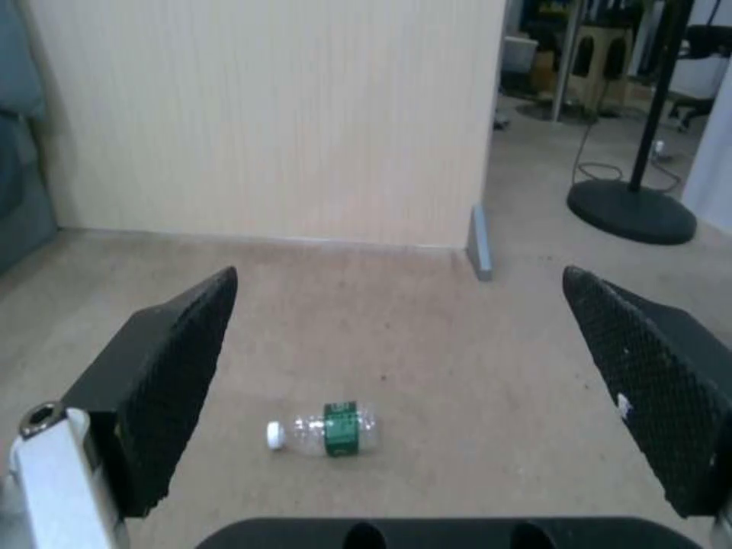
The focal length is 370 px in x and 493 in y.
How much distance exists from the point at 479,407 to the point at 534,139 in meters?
1.803

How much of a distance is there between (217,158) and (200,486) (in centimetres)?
69.3

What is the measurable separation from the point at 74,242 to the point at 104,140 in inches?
9.20

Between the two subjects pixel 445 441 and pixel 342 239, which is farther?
pixel 342 239

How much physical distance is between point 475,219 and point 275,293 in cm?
56.1

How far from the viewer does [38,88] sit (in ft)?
2.886

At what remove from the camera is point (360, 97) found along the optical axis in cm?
93.2

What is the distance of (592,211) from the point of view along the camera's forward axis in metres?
1.276

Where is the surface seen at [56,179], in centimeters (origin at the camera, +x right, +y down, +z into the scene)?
(-88.5, -20.2, 104.8)

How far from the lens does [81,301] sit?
0.835 m

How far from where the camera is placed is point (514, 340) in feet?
2.623

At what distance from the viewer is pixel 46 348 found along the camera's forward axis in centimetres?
71.9

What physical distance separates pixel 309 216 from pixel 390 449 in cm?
62.6

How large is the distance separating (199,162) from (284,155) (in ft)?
0.781

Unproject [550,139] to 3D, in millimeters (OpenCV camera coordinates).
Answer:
(1061, -584, 2129)

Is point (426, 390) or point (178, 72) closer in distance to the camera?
point (426, 390)

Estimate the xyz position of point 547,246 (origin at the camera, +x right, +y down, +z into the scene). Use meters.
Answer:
(0.552, -0.063, 1.133)

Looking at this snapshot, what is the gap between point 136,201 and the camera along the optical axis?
1.073m

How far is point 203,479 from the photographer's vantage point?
21.03 inches

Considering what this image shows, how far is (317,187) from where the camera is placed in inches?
40.90

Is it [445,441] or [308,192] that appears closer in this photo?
[445,441]

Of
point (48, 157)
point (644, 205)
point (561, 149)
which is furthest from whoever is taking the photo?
point (561, 149)

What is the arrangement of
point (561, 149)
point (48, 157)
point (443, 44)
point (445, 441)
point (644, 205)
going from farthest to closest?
point (561, 149), point (644, 205), point (48, 157), point (443, 44), point (445, 441)
